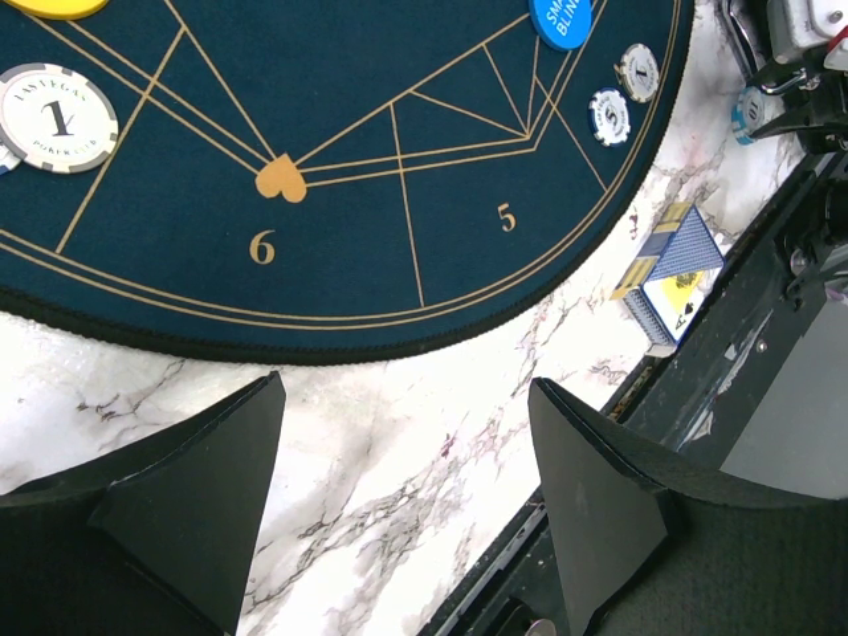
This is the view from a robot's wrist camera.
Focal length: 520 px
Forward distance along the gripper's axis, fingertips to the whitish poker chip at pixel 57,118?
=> 106 millimetres.
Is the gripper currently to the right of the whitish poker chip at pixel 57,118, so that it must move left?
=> Yes.
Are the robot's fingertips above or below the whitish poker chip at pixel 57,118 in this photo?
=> Below.
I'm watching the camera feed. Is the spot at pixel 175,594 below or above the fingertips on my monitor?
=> Below.
